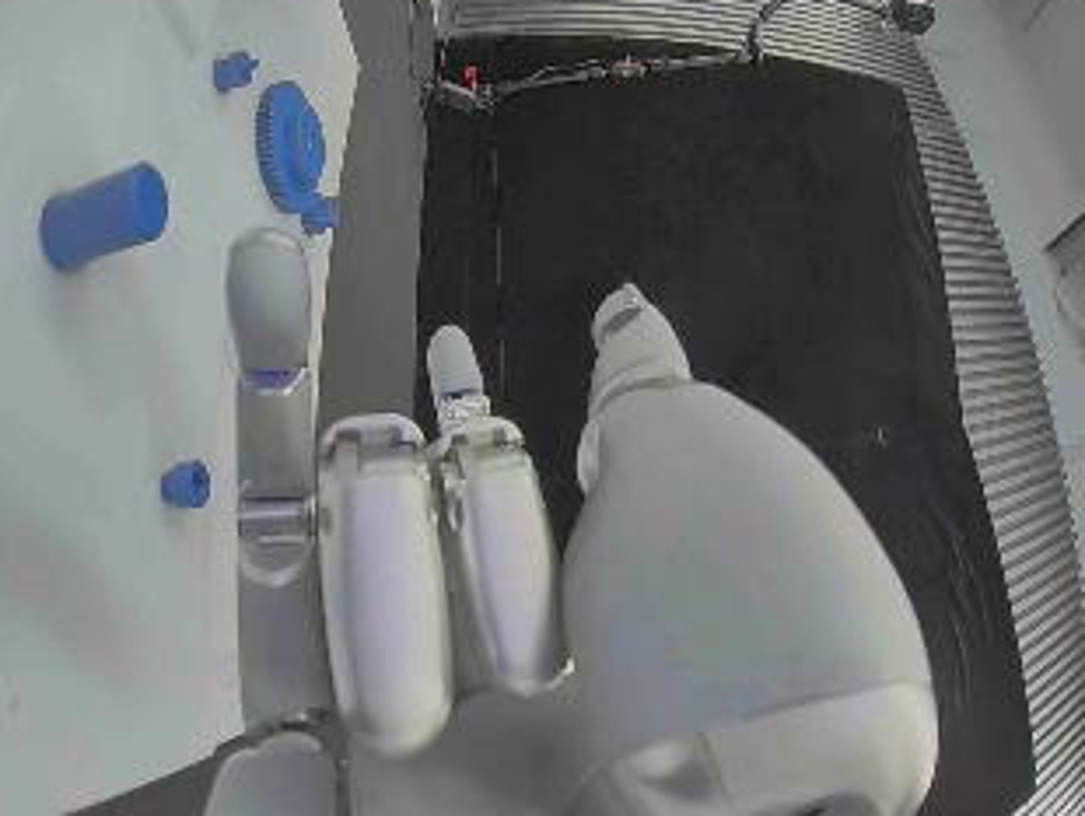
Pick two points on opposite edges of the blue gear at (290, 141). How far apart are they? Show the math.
True size ≈ 5.7 cm
Endpoints: (290, 82), (290, 211)
Apparent size = 211 − 82 = 129 px
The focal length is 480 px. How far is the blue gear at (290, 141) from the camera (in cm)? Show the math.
Depth = focal length × true size / apparent size = 480 × 5.7 / 129 = 21.2 cm
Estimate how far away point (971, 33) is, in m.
1.69
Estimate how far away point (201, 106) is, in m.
0.14
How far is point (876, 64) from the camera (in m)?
1.25
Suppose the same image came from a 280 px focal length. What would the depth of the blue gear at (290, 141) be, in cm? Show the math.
Depth = focal length × true size / apparent size = 280 × 5.7 / 129 = 12.4 cm
